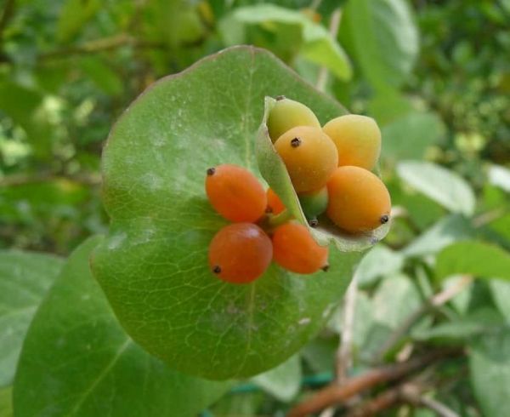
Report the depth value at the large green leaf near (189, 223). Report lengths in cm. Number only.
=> 15.5
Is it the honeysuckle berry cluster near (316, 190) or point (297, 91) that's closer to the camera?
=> honeysuckle berry cluster near (316, 190)
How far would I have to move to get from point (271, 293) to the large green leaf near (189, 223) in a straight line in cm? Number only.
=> 1.7
